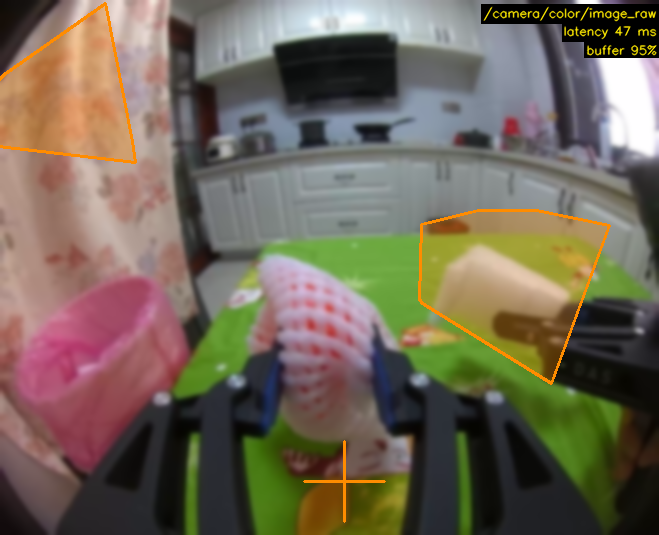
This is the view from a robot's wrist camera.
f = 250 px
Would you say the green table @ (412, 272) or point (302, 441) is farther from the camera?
Farther: the green table @ (412, 272)

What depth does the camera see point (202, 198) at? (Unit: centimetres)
Estimated at 175 cm.

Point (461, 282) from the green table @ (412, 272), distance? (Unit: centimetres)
I get 21 cm.

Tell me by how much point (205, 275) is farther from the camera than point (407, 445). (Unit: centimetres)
Point (205, 275) is 172 cm farther back.

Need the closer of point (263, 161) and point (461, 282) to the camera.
Closer: point (461, 282)

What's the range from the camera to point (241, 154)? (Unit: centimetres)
179 cm.

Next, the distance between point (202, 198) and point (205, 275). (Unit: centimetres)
Best guess: 61 cm.

